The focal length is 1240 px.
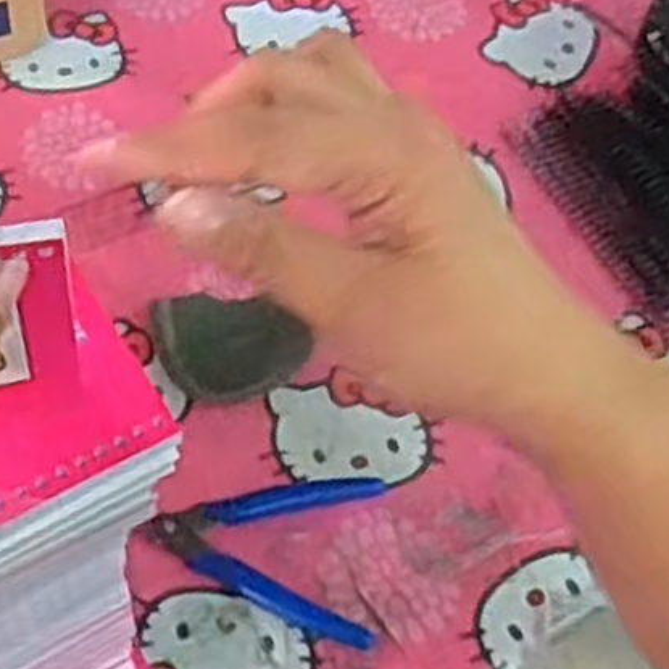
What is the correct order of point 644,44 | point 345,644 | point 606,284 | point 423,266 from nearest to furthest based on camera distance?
1. point 423,266
2. point 345,644
3. point 606,284
4. point 644,44

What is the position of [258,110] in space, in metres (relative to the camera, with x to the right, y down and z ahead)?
(-0.020, -0.059, 0.323)

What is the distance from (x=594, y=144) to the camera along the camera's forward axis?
2.504 ft

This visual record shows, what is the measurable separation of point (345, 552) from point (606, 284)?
22.4 centimetres

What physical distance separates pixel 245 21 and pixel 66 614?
1.526ft

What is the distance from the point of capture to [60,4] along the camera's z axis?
79.4 centimetres

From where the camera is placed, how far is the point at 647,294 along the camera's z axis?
72.2 cm

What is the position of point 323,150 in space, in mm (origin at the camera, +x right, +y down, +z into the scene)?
(-3, -46, 312)

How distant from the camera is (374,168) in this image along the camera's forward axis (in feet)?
1.021

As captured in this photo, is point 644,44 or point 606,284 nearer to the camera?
point 606,284

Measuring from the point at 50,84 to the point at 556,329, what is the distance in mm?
518

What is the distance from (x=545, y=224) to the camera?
0.739 metres

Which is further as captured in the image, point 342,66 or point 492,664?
point 492,664

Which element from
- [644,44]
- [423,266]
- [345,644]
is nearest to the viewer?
[423,266]

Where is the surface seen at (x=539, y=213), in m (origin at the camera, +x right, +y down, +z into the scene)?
(0.120, -0.072, 0.743)

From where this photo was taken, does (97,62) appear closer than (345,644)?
No

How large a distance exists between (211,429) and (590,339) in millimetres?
347

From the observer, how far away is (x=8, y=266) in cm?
30.0

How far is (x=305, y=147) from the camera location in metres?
0.313

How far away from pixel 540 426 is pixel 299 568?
0.307 metres

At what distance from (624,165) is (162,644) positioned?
0.388m

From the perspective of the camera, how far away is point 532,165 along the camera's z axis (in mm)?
761

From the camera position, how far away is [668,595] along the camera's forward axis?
371 millimetres
